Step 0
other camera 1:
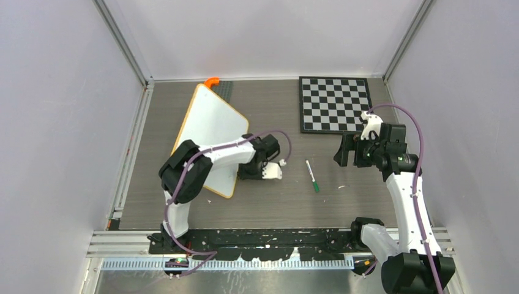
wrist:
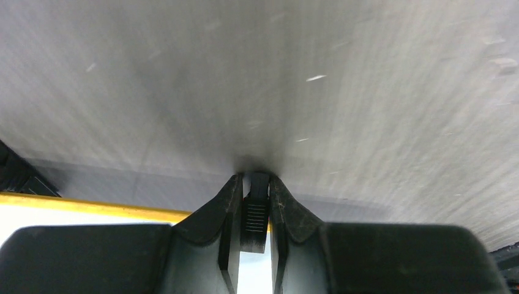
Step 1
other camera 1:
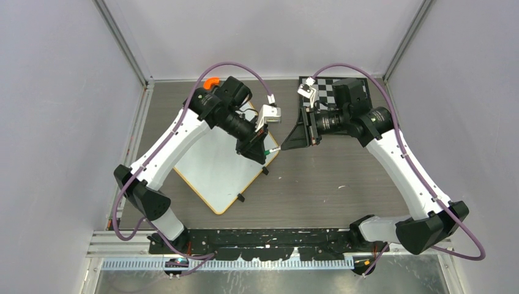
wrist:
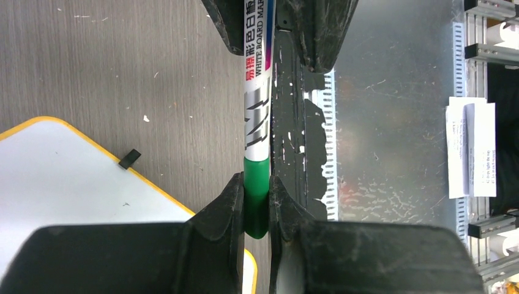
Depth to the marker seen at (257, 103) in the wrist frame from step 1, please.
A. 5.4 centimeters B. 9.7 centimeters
B.
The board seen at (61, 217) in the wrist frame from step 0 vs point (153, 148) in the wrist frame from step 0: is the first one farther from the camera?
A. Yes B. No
A.
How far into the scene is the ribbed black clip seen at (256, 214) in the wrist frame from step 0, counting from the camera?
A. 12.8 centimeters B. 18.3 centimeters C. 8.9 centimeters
A.
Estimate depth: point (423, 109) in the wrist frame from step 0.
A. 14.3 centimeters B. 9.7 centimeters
B.
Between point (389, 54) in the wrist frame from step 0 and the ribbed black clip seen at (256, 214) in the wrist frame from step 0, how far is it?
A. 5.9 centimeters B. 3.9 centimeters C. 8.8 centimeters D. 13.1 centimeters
C.
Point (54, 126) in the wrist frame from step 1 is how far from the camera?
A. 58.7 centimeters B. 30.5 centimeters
B.
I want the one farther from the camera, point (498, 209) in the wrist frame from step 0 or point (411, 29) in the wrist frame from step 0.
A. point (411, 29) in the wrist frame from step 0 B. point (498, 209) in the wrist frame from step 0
B.
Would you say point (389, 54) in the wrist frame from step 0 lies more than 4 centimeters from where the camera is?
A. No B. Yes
B.
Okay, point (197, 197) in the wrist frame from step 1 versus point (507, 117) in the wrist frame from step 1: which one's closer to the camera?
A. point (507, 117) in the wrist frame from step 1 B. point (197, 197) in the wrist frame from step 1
B.
